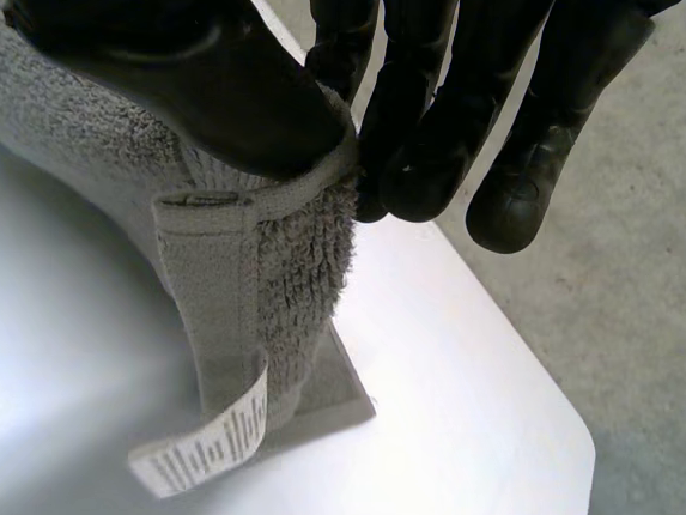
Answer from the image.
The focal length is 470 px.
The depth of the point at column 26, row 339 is 11 in.
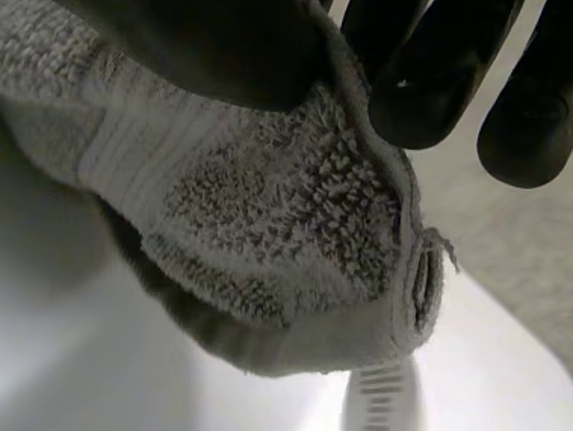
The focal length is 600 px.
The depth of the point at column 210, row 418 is 11 in.
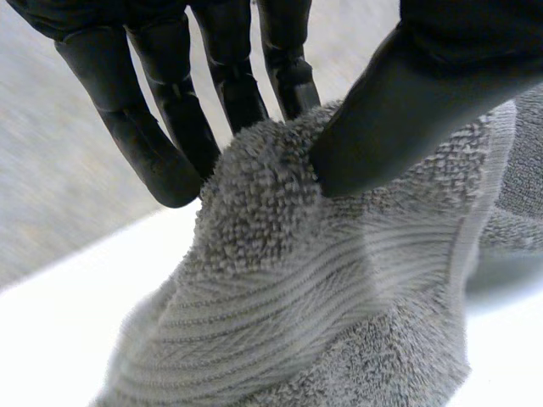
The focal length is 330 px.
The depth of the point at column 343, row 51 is 30 in.
